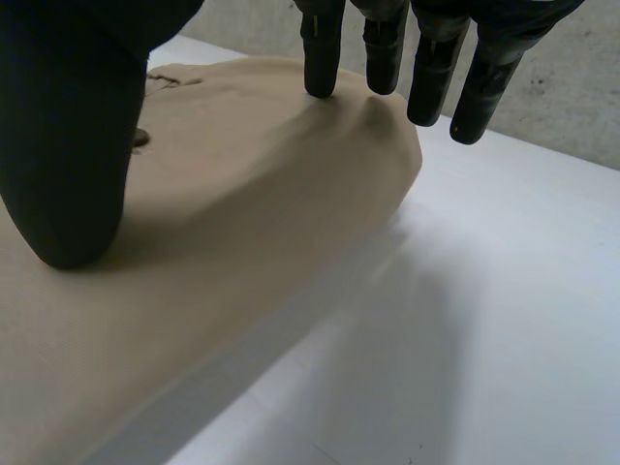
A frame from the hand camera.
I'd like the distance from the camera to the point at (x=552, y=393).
Approx. 221 mm.
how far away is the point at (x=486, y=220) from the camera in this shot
Approx. 346 mm.
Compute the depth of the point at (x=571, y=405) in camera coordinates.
Approx. 217 mm.
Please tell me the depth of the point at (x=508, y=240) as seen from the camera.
Approx. 325 mm.
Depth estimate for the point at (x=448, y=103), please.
Approx. 571 mm.
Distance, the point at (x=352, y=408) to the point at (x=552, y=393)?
Approx. 122 mm.
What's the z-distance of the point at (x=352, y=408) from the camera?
Approx. 199 mm.
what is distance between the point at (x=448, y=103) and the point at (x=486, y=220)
Approx. 293 mm.
